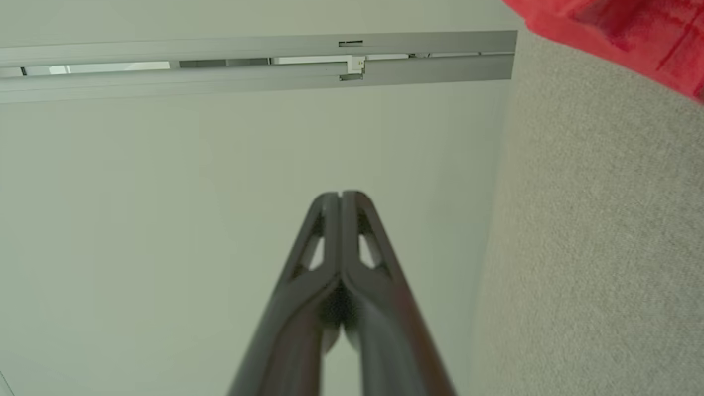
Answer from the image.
> please estimate depth for point (195, 176)
42.8 cm
> please estimate depth for point (600, 359)
23.0 cm
> please estimate depth for point (59, 318)
49.4 cm
> please estimate depth for point (153, 263)
47.2 cm
